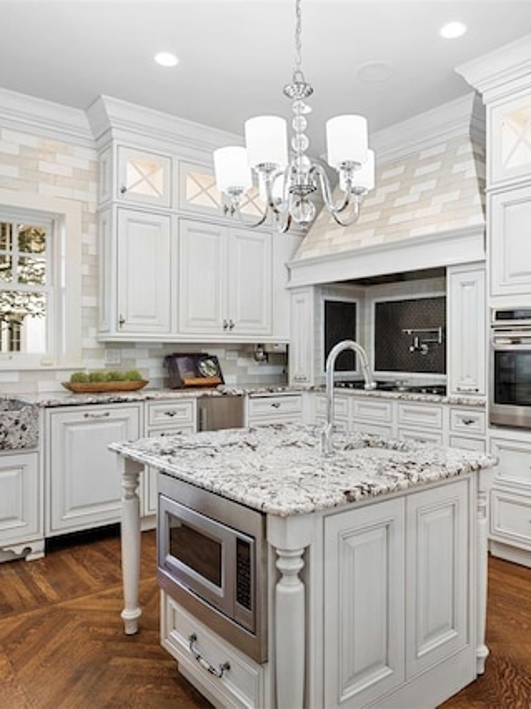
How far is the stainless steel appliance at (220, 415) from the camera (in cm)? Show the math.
Endpoints: (197, 412), (244, 412)
Physical size: about 35.3 cm
Size in pixels = 244 - 197 = 47 px
Focal length: about 570 px
Depth = focal length * physical size / size in pixels = 570 * 35.3 / 47 = 428.1 cm
